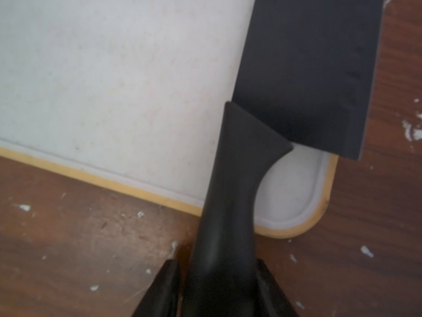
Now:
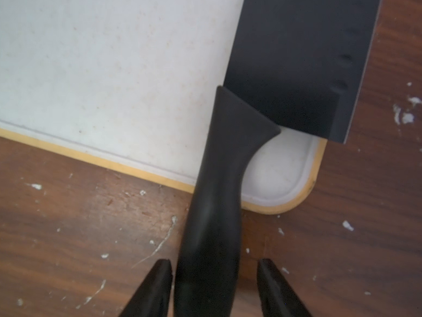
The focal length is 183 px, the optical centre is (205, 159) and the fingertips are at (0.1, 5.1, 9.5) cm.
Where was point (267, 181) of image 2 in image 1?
[277, 201]
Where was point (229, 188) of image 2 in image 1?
[241, 206]
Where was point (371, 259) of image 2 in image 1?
[396, 291]
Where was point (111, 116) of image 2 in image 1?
[111, 132]
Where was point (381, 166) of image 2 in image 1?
[397, 185]
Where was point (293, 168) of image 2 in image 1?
[304, 187]
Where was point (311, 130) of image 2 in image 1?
[324, 146]
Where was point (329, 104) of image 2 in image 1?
[340, 120]
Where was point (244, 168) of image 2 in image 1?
[257, 185]
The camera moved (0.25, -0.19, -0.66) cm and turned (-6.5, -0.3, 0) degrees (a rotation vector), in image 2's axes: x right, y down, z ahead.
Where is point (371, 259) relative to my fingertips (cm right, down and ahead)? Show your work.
Same point in image 1: (396, 291)
Lens distortion: small, but non-square pixels can throw off triangulation
Depth by eye ≈ 10.8 cm
Right of the camera ≈ 9.8 cm
Down from the camera ≈ 5.5 cm
Offset = (right, down, depth) - fingertips = (9.8, 5.5, 10.8) - (0.1, 5.1, 9.5) = (9.7, 0.4, 1.3) cm
Between the fingers? no
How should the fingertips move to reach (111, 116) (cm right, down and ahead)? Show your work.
Same point in image 1: (111, 132)
Lens distortion: small
With the camera's turn undone = (111, 132) rotated by (6.5, 0.3, 0) degrees = (110, 110)
Parallax in y = 110 - 116 = -6 px, too small to triangulate
Depth by eye ≈ 10.4 cm
Right of the camera = (x - centre x) × depth / focal length = (111 - 205) × 10.4 / 183 = -5.3 cm
Down from the camera = (y - centre y) × depth / focal length = (116 - 159) × 10.4 / 183 = -2.4 cm
Offset = (right, down, depth) - fingertips = (-5.3, -2.4, 10.4) - (0.1, 5.1, 9.5) = (-5.4, -7.5, 0.9) cm
Between the fingers? no
